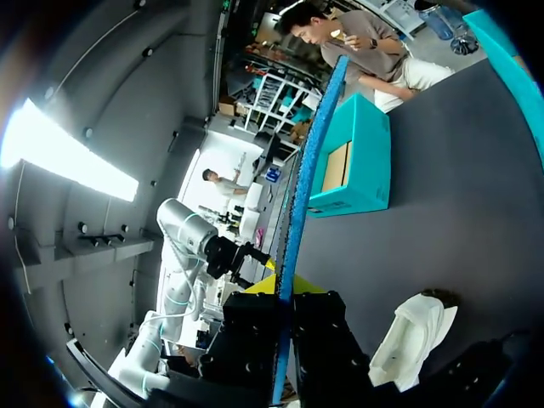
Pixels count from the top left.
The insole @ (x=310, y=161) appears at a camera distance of 0.08 meters.
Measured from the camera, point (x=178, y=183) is 4.16 meters away.
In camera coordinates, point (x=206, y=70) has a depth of 2.72 meters.
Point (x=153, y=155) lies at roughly 3.29 meters from the camera.
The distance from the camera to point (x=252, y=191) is 2.55 meters.
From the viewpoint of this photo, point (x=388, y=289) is 0.30 meters away.
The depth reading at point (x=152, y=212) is 3.86 meters.
